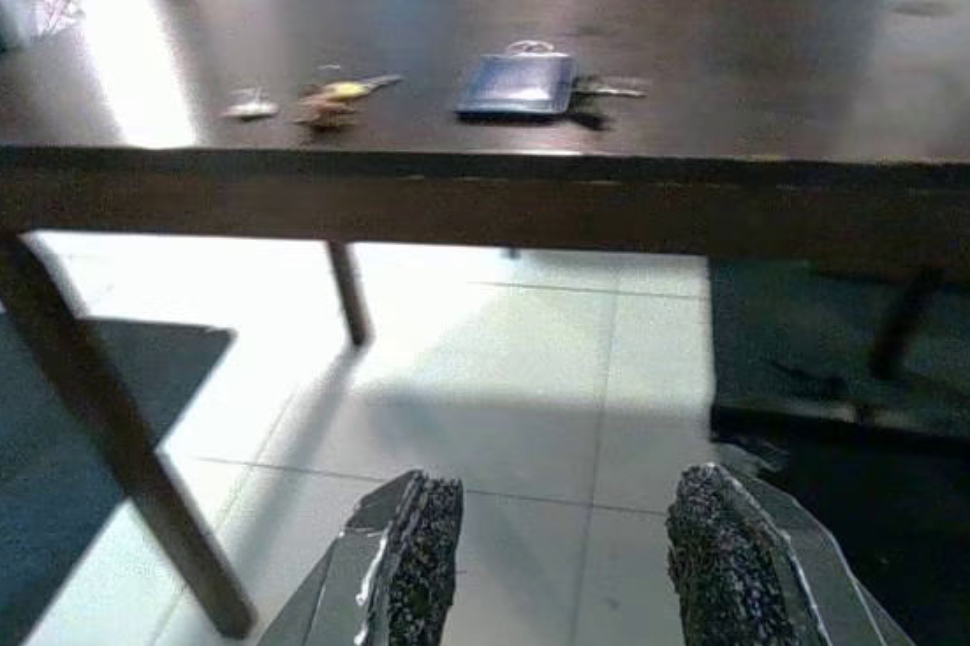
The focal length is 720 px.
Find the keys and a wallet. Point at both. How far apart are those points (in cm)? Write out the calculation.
Keys: at (331, 101), depth ≈ 50.9 cm
Wallet: at (516, 85), depth ≈ 49.5 cm
Gap across the image ≈ 13.1 cm
Depth gap = 50.9 - 49.5 = 1.4 cm
Straight-line distance = sqrt(gap across the image^2 + depth gap^2) = sqrt(13.1^2 + 1.4^2) = 13.2 cm
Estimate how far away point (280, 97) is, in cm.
52.2
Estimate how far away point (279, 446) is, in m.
1.326
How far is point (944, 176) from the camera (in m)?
0.401
